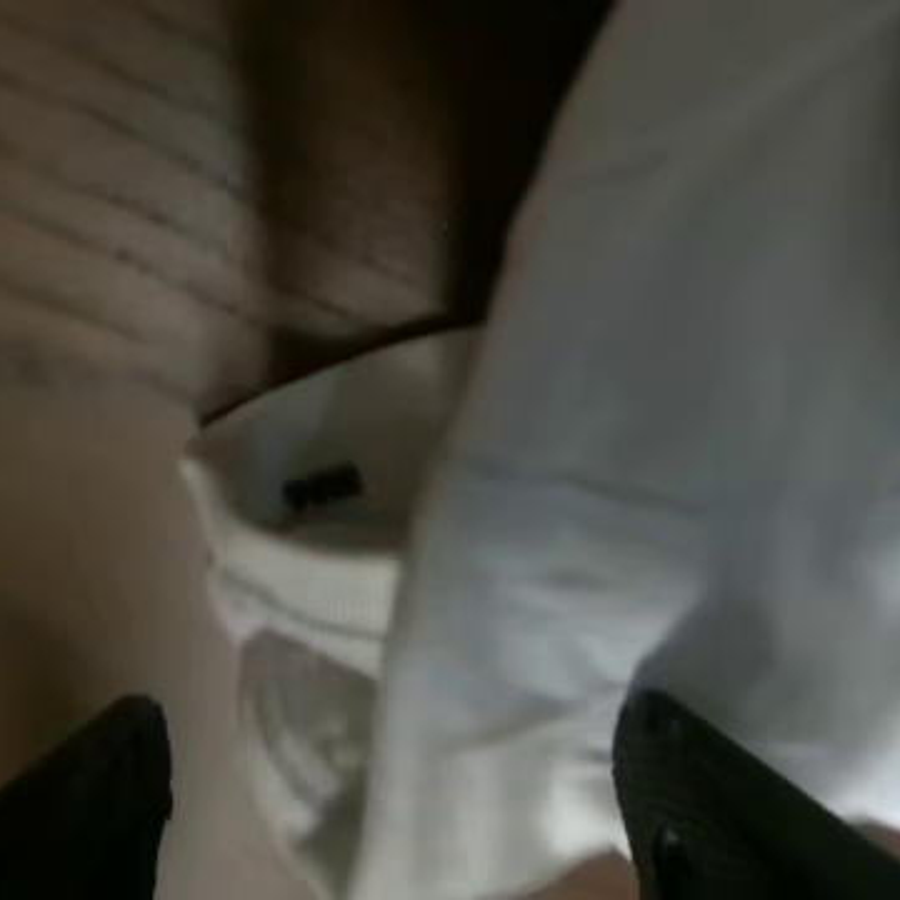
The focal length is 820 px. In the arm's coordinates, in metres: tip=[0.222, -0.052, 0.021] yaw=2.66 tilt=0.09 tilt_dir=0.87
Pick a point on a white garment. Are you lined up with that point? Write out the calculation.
White garment: pixel (806, 491)
Spot straight below the gripper: (385, 737)
Error right in the picture ~ 0.054 m
Error up in the picture ~ 0.019 m
Picture right, in the arm's axes = (cos(yaw), sin(yaw)) = (cos(2.66), sin(2.66)) = (-0.886, 0.463)
Picture up, in the arm's axes = (-sin(yaw), cos(yaw)) = (-0.463, -0.886)
Move = error right * picture right + error up * picture up = 0.054 * (-0.886, 0.463) + 0.019 * (-0.463, -0.886) = (-0.057, 0.008) m
Target = tip + move = (0.222, -0.052) + (-0.057, 0.008) = (0.165, -0.044) m
Length of the move = sqrt((-0.057)**2 + 0.008**2) = 0.058 m
Lined up (within 0.02 m)? 0.058 >= 0.02, so no
